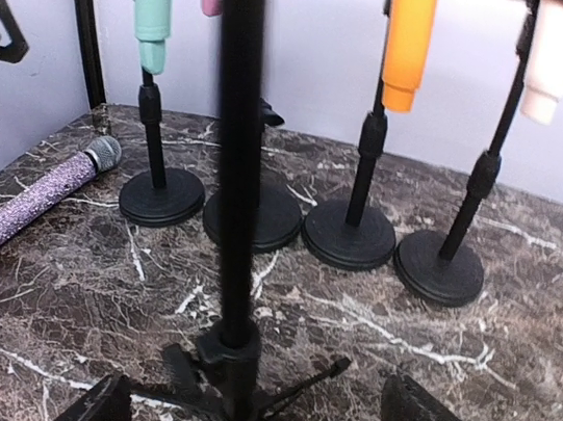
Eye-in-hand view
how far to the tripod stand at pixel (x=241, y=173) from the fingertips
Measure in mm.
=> 64
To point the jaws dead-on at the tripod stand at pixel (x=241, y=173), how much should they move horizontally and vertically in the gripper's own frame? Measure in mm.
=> left by 3, then up by 64
